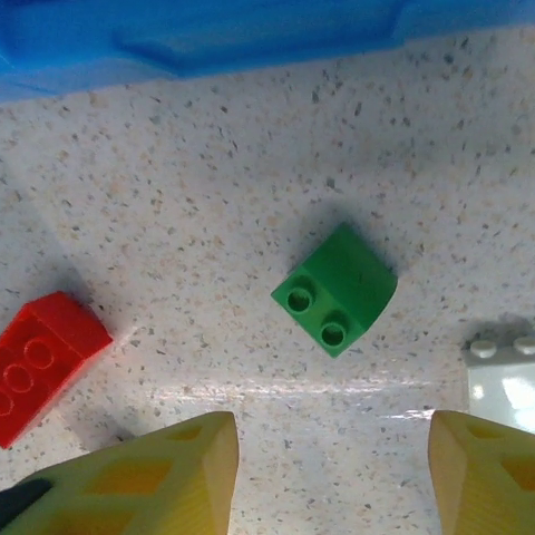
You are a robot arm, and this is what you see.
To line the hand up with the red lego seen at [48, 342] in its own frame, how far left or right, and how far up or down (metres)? left by 0.111 metres / down by 0.028 metres
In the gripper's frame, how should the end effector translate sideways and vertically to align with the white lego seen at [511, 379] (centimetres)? right by 6.6 centimetres / down by 3.3 centimetres
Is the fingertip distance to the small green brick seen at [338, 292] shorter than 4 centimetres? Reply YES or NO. NO
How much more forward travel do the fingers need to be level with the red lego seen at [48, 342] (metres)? 0.072 metres
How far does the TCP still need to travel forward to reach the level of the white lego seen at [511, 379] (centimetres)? 5.7 centimetres
